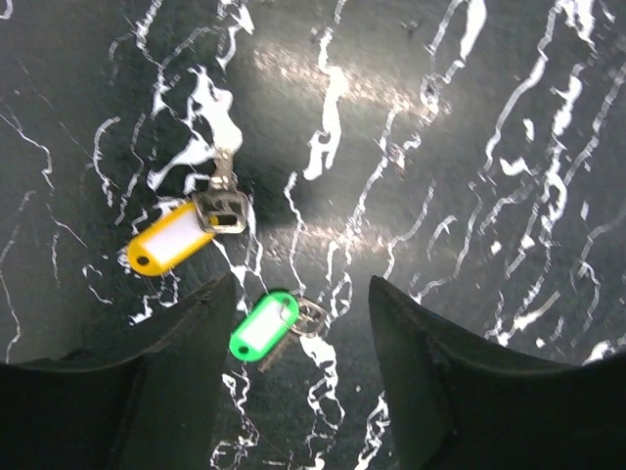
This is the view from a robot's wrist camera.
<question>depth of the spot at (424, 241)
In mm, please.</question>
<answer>216 millimetres</answer>
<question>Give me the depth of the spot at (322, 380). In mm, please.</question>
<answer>239 millimetres</answer>
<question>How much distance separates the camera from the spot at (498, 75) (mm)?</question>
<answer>190 millimetres</answer>
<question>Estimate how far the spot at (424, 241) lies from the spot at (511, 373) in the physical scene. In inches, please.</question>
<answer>6.8 inches</answer>
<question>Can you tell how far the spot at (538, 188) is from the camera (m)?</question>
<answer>0.217 metres</answer>
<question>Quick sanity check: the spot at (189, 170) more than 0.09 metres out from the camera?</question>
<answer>yes</answer>
